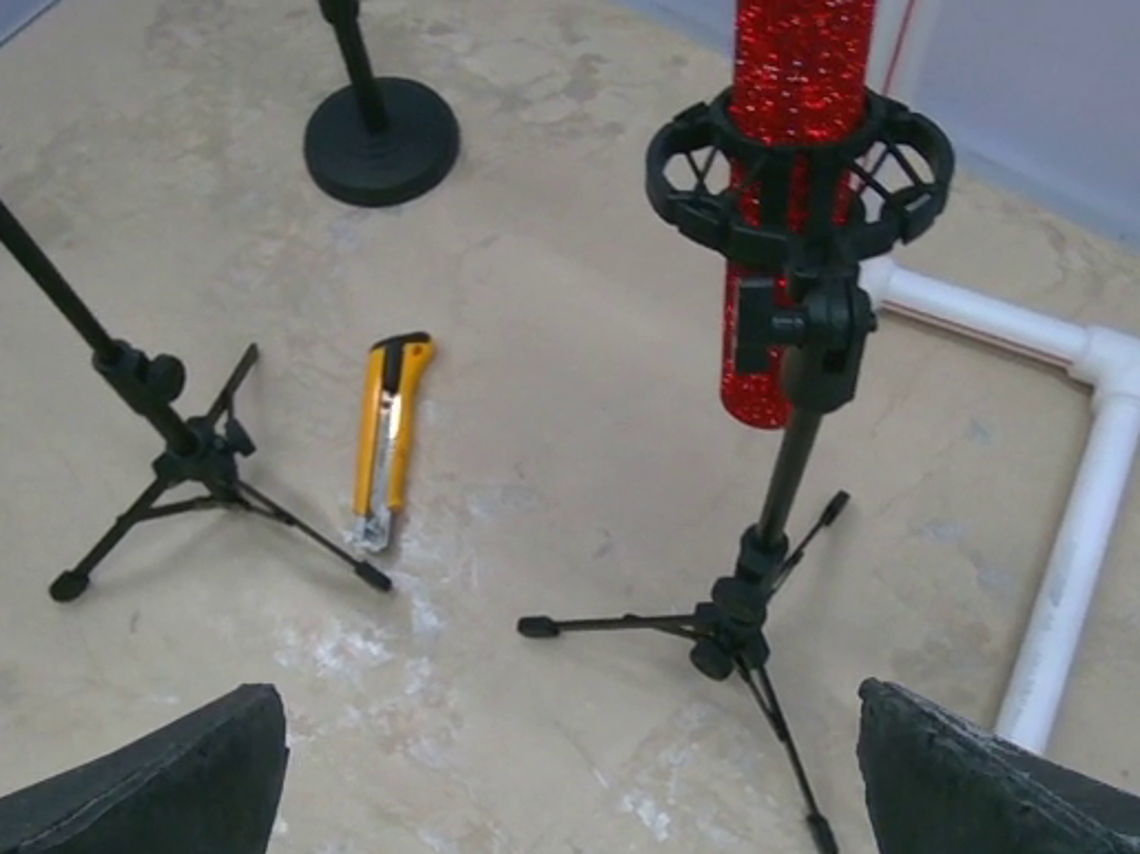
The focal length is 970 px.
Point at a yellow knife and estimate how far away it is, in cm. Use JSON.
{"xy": [397, 355], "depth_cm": 58.8}
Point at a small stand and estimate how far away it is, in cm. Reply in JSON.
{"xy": [386, 129], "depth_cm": 66.0}
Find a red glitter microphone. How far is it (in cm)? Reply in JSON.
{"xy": [782, 45], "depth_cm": 26.2}
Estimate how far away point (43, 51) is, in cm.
73.3
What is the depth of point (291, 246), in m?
0.647
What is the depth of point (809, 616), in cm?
53.0
